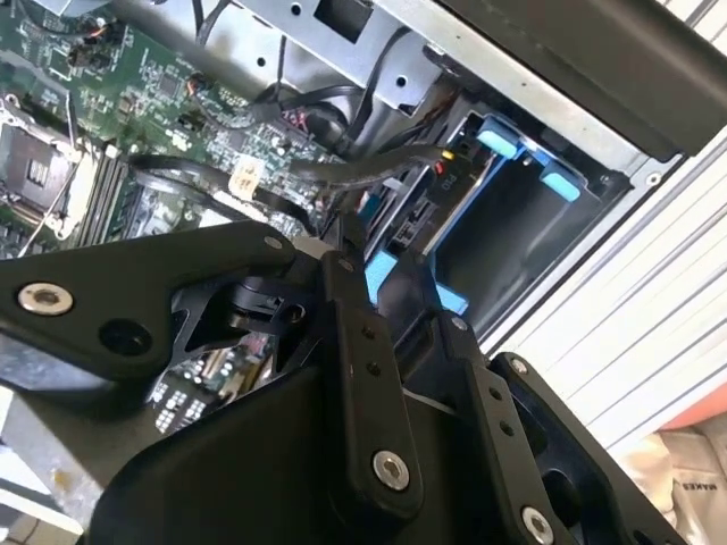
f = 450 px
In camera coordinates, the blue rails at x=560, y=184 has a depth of 179 millimetres.
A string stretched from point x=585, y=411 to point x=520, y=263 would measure 289 millimetres.
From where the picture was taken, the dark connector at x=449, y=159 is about 184 millimetres away.
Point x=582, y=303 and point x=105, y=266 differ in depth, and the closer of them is point x=105, y=266.
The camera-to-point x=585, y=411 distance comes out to 439 millimetres.
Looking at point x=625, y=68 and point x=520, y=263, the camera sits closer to point x=625, y=68.
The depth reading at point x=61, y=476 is 62 millimetres.
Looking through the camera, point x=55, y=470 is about 63 millimetres away.
